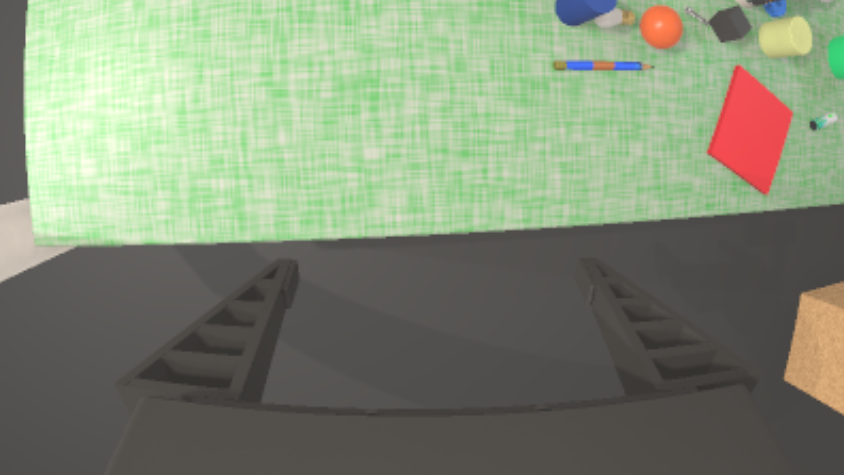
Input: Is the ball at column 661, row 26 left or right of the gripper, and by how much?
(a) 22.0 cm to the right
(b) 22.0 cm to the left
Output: a
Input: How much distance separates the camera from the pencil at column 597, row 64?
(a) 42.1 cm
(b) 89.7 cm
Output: a
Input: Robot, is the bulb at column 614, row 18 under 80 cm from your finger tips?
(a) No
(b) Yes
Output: b
